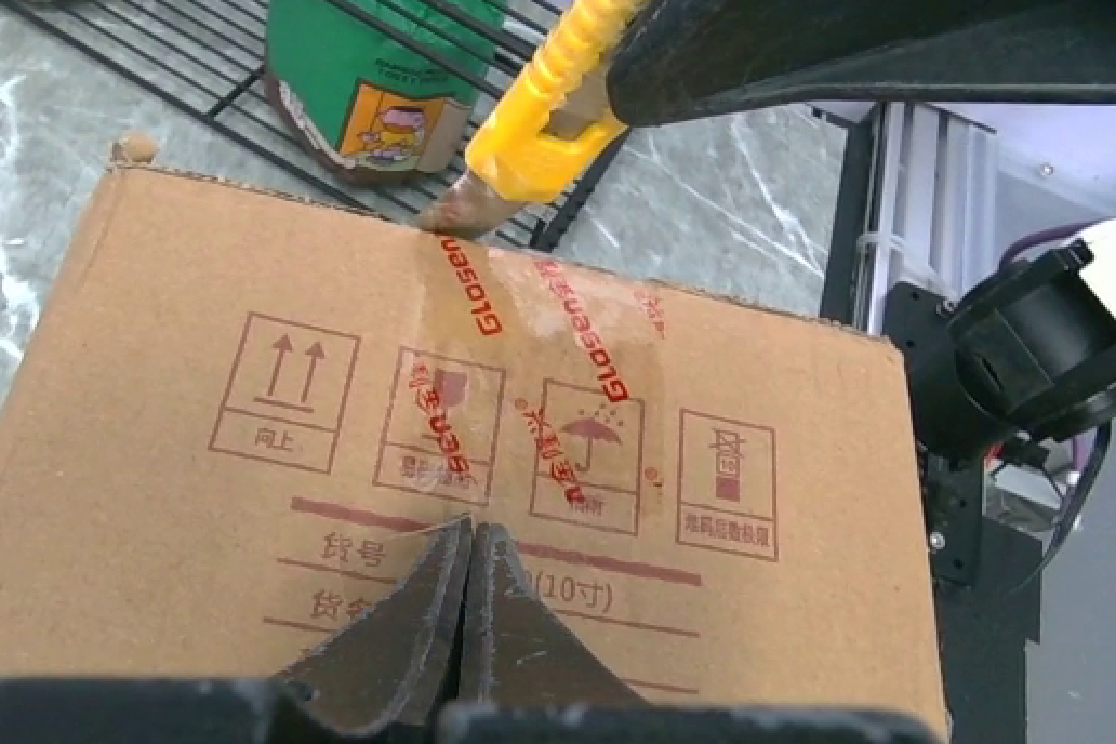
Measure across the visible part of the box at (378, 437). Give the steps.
Actual span ≈ 17.7 cm
Edge pixels: (4, 417), (913, 468)
Span in the image = √((913 − 4)² + (468 − 417)²) = 910 px
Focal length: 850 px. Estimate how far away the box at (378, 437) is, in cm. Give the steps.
Depth = focal length × actual span / span in the image = 850 × 17.7 / 910 = 16.5 cm
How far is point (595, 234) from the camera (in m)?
0.532
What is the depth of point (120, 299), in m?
0.156
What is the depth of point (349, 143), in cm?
45.9
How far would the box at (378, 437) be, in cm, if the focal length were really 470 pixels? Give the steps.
Depth = focal length × actual span / span in the image = 470 × 17.7 / 910 = 9.1 cm
